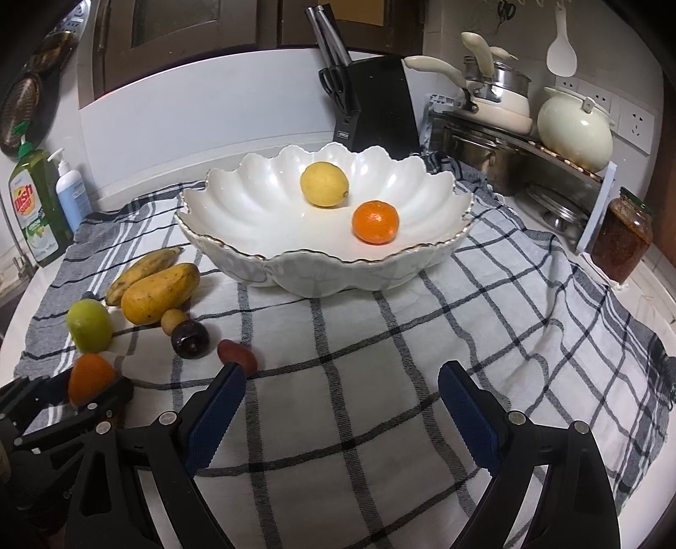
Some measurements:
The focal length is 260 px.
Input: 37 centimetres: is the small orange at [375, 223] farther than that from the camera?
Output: no
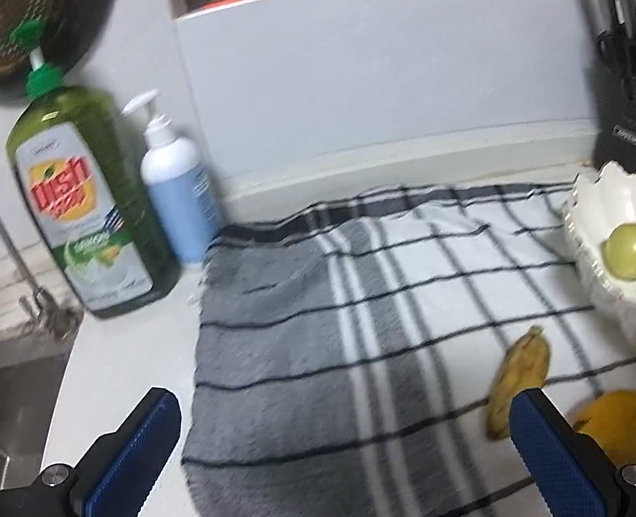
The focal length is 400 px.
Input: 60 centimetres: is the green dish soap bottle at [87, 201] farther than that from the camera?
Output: no
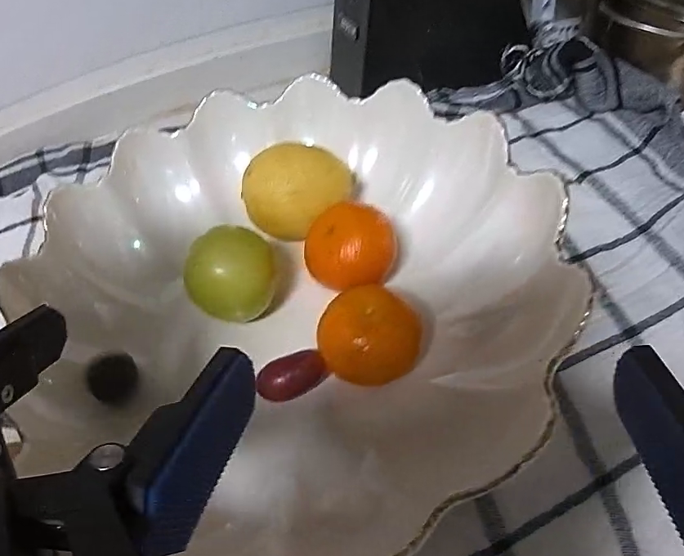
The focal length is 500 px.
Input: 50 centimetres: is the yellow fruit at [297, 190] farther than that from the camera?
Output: no
